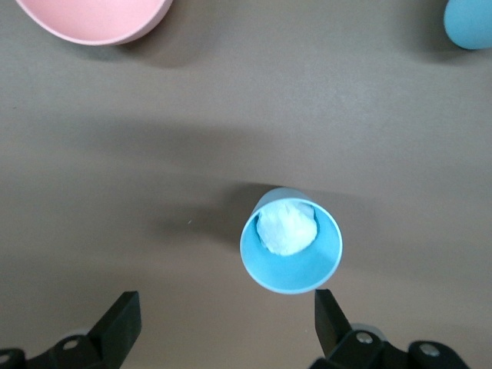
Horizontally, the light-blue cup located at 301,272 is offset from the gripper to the right.
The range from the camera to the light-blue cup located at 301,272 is 24 centimetres.
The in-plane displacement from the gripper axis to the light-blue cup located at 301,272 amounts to 6 centimetres to the right and 2 centimetres down.
